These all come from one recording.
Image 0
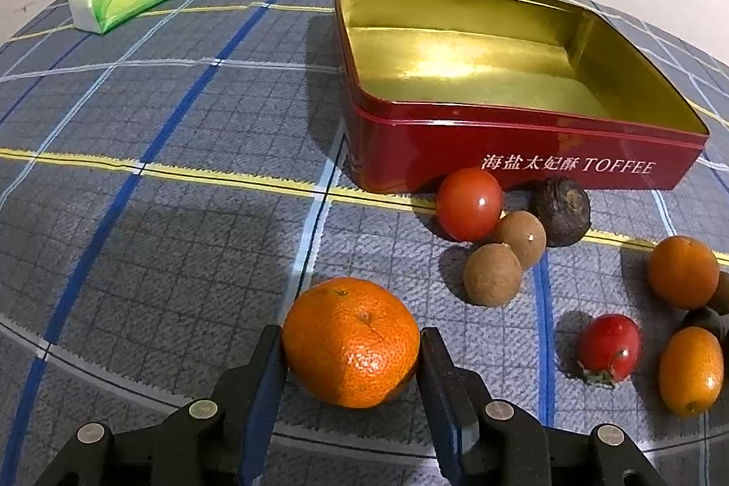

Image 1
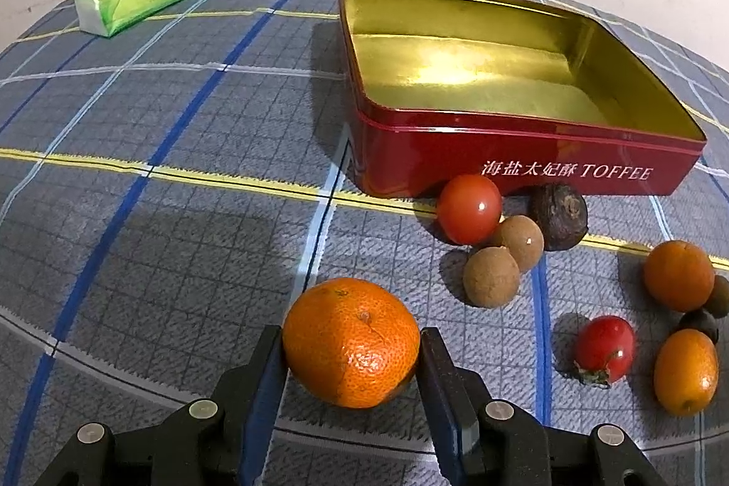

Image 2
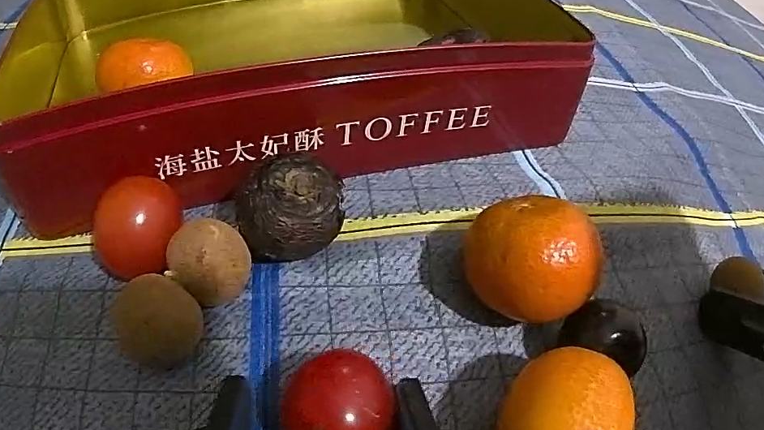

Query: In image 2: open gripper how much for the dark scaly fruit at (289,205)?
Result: 3.3 cm
